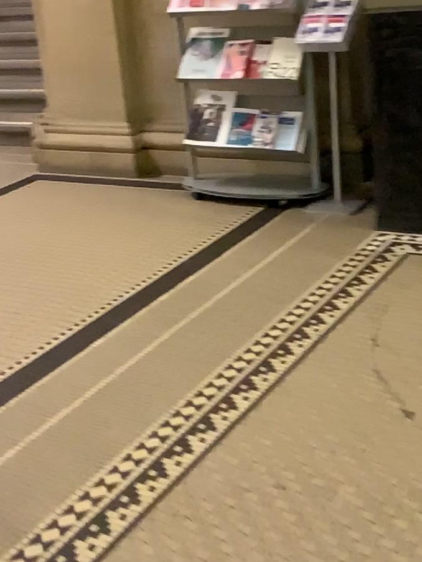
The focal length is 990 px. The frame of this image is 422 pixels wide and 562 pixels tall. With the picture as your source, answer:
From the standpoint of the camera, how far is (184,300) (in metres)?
3.66

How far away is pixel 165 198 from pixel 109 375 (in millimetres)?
1917

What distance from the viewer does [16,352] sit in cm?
336

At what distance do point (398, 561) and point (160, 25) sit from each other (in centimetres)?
332

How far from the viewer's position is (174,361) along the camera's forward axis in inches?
126

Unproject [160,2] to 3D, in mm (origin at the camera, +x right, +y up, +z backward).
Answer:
(-249, 1393, -4839)

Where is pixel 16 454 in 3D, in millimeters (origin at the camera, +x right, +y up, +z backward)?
(-530, -470, -2729)

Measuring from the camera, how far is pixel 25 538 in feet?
7.75

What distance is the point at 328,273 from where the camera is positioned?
12.4ft

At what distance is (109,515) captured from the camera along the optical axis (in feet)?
7.96

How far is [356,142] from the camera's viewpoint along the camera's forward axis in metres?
4.51

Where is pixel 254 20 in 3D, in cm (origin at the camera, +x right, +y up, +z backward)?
(20, 118, -440)

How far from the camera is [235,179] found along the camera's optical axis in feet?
15.8

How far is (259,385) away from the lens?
2994 millimetres
